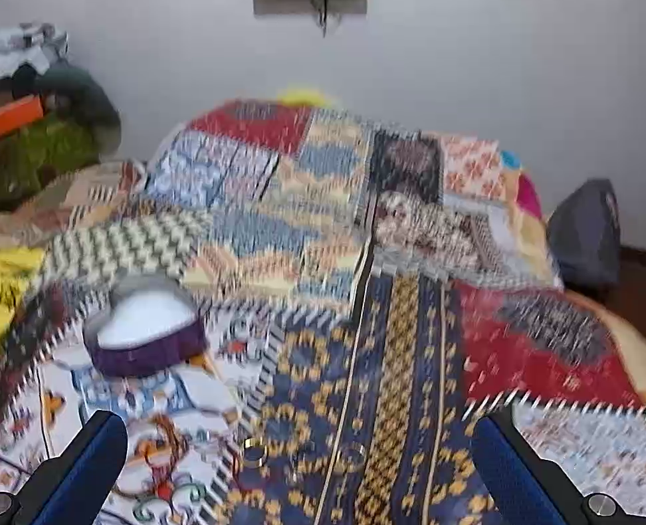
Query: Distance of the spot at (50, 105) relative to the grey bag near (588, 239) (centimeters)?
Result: Approx. 213.3 cm.
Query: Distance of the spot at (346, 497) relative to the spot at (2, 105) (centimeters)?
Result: Approx. 178.3 cm.
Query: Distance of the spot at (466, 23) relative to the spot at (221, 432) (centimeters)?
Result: Approx. 149.3 cm.
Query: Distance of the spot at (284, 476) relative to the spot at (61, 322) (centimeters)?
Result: Approx. 26.7 cm.
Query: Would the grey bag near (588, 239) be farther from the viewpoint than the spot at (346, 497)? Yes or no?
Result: Yes.
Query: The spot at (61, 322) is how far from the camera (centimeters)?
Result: Approx. 34.0 cm.
